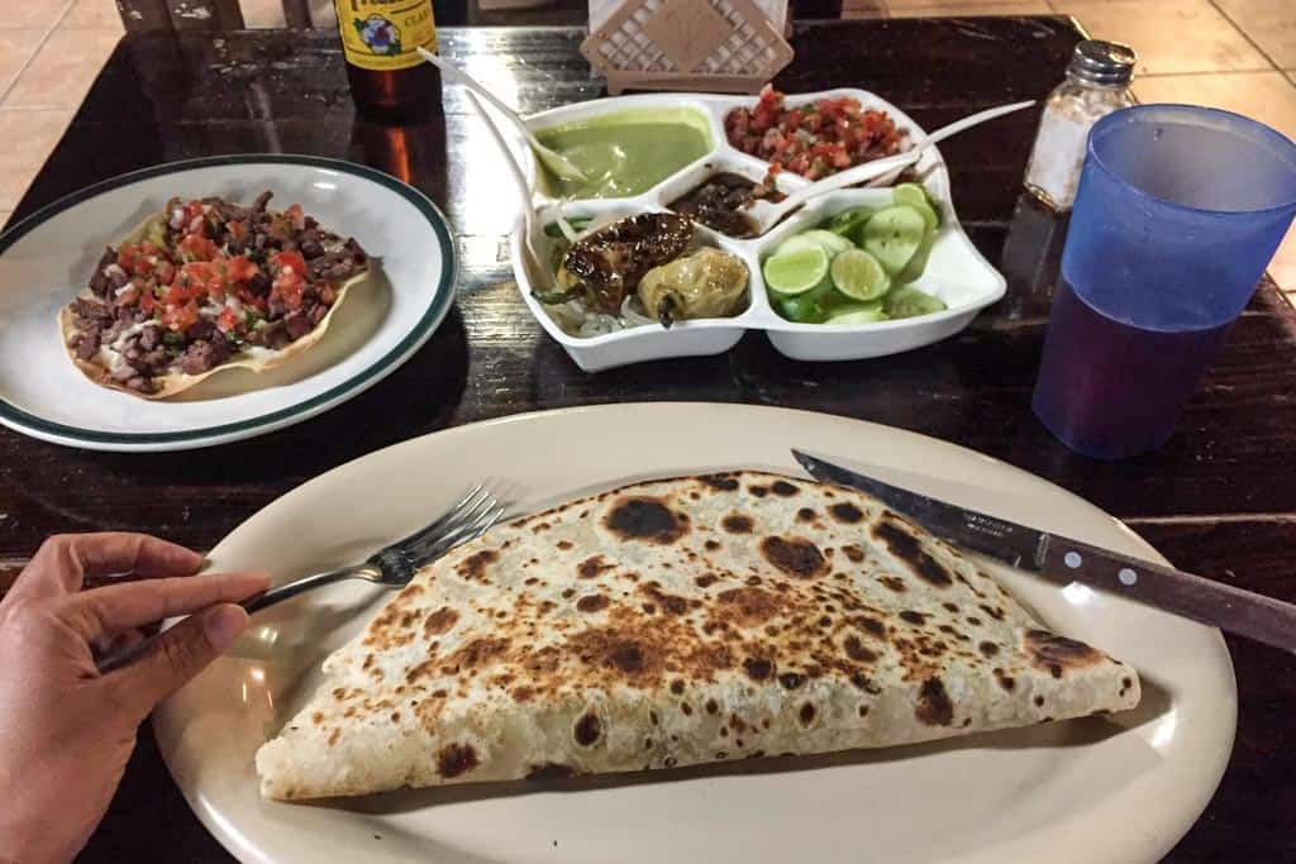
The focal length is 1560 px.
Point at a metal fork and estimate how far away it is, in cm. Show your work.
Location: (403, 550)
Edge pixels: (248, 610), (504, 506)
Size in the image = sqrt((504 - 248)**2 + (610 - 506)**2) = 276 px
Real size ~ 10.4 cm
Distance = focal length * real size / size in the image = 1560 * 10.4 / 276 = 58.8 cm
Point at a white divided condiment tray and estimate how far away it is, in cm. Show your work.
Location: (787, 337)
Edge pixels: (515, 228), (1001, 275)
Size in the image = sqrt((1001 - 515)**2 + (275 - 228)**2) = 488 px
Real size ~ 21.3 cm
Distance = focal length * real size / size in the image = 1560 * 21.3 / 488 = 68.1 cm
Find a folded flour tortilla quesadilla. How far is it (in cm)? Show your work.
Location: (679, 647)
Edge pixels: (257, 757), (1125, 666)
Size in the image = sqrt((1125 - 257)**2 + (757 - 666)**2) = 873 px
Real size ~ 30.1 cm
Distance = focal length * real size / size in the image = 1560 * 30.1 / 873 = 53.8 cm
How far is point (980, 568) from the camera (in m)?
0.58
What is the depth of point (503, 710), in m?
0.52
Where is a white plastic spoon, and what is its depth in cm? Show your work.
Location: (872, 167)
Edge pixels: (756, 219), (1033, 100)
Size in the image = sqrt((1033 - 756)**2 + (219 - 100)**2) = 301 px
Real size ~ 14.0 cm
Distance = focal length * real size / size in the image = 1560 * 14.0 / 301 = 72.6 cm
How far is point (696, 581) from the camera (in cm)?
55.9
